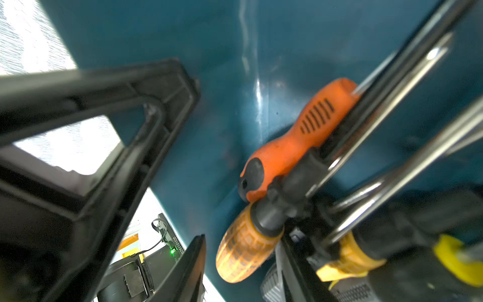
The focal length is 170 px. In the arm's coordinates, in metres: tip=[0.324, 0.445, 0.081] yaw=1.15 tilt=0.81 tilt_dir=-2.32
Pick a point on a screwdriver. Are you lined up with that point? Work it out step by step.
Screwdriver: pixel (295, 136)
Where the gripper would land, going straight down: (240, 244)
Gap right in the picture ≈ 0.022 m
Gap up in the picture ≈ 0.059 m
Picture right, in the arm's axes = (cos(yaw), sin(yaw)) = (cos(1.15), sin(1.15)) = (0.408, 0.913)
Picture up, in the arm's axes = (-sin(yaw), cos(yaw)) = (-0.913, 0.408)
Move = gap right × picture right + gap up × picture up = 0.022 × (0.408, 0.913) + 0.059 × (-0.913, 0.408) = (-0.045, 0.044) m
Target = tip + move = (0.324, 0.445) + (-0.045, 0.044) = (0.279, 0.489) m
Distance to move = √((-0.045)² + 0.044²) = 0.063 m
Lined up (within 0.02 m)? 0.063 ≥ 0.02, so no
